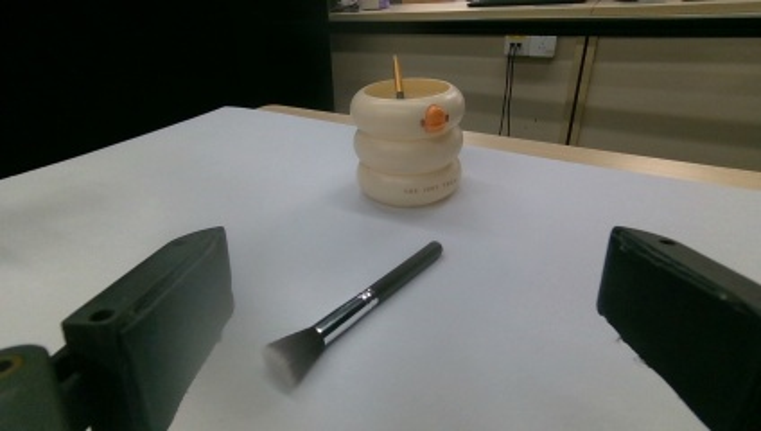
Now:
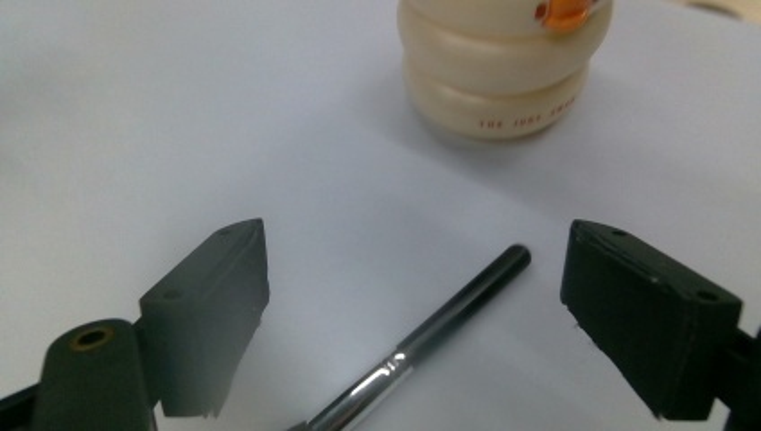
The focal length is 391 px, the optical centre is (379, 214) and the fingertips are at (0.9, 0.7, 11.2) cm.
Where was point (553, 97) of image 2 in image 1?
[443, 177]
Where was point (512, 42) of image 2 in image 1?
[414, 142]
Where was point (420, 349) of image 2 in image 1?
[382, 290]
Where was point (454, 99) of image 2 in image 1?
[389, 182]
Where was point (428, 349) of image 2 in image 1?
[386, 293]
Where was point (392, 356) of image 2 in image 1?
[363, 291]
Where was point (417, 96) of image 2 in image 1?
[366, 185]
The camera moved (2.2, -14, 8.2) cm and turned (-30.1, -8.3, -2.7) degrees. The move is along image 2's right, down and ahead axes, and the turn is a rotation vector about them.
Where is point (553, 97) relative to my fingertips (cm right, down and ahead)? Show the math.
Match in image 1: (443, 177)
Lens distortion: small
Corrected for the turn = (443, 177) rotated by (30.1, 8.3, 2.7) degrees = (534, -66)
Disparity in y = -66 - 97 = -163 px
Pixels from centre = -66 - 214 = -280 px
Depth = (focal length * move down - pixels from centre * move ahead) / disparity = (391 * (-14) - (-280) * 8.2) / (-163) = (-5474 - (-2296)) / (-163) = -3178 / (-163) = 19.5 cm
Right of the camera = (x - centre x) * depth / focal length = (553 - 379) * 19.5 / 391 = 8.7 cm
Down from the camera = (y - centre y) * depth / focal length = (97 - 214) * 19.5 / 391 = -5.8 cm
Offset = (right, down, depth) - fingertips = (8.7, -5.8, 19.5) - (0.9, 0.7, 11.2) = (7.8, -6.5, 8.3) cm
Would closing now pinch that exact spot? no
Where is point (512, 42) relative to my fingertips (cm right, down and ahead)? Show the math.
Match in image 1: (414, 142)
Lens distortion: small
Corrected for the turn = (414, 142) rotated by (30.1, 8.3, 2.7) degrees = (504, -123)
Disparity in y = -123 - 42 = -165 px
Pixels from centre = -123 - 214 = -337 px
Depth = (focal length * move down - pixels from centre * move ahead) / disparity = (391 * (-14) - (-337) * 8.2) / (-165) = (-5474 - (-2763.4)) / (-165) = -2710.6 / (-165) = 16.4 cm
Right of the camera = (x - centre x) * depth / focal length = (512 - 379) * 16.4 / 391 = 5.6 cm
Down from the camera = (y - centre y) * depth / focal length = (42 - 214) * 16.4 / 391 = -7.2 cm
Offset = (right, down, depth) - fingertips = (5.6, -7.2, 16.4) - (0.9, 0.7, 11.2) = (4.7, -7.9, 5.2) cm
Would closing now pinch that exact spot? no
